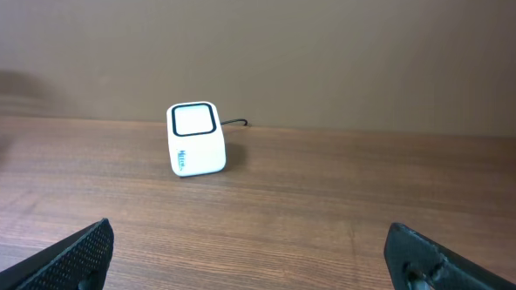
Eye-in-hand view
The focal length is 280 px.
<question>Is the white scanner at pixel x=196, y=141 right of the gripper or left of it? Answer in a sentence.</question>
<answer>The white scanner at pixel x=196, y=141 lies to the gripper's left.</answer>
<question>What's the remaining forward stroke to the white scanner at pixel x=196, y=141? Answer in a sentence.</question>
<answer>Looking down the gripper's axis, the fingertips are behind the white scanner at pixel x=196, y=141 by 13.5 inches.</answer>
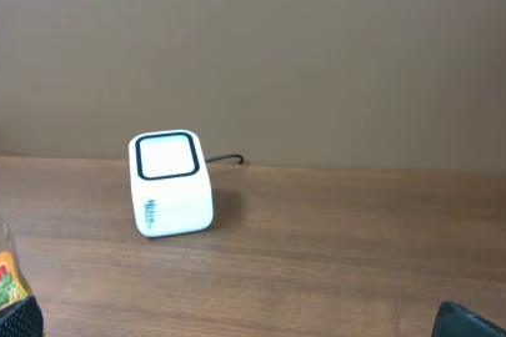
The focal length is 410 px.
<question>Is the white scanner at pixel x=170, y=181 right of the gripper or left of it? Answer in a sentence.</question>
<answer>The white scanner at pixel x=170, y=181 lies to the gripper's left.</answer>
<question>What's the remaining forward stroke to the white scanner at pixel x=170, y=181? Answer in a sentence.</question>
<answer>Looking down the gripper's axis, the fingertips are behind the white scanner at pixel x=170, y=181 by 13.7 inches.</answer>
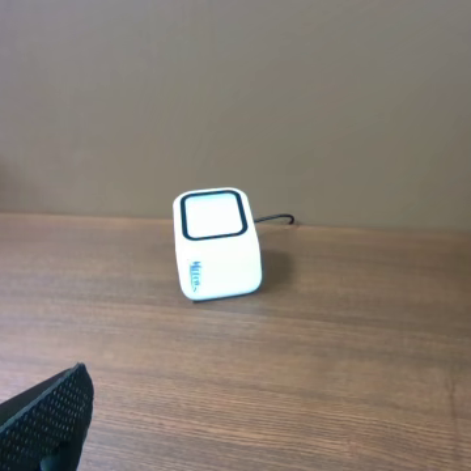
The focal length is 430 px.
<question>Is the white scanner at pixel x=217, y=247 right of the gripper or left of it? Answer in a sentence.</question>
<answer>The white scanner at pixel x=217, y=247 lies to the gripper's left.</answer>
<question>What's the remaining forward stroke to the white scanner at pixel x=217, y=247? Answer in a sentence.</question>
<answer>Looking down the gripper's axis, the fingertips are behind the white scanner at pixel x=217, y=247 by 13.5 inches.</answer>
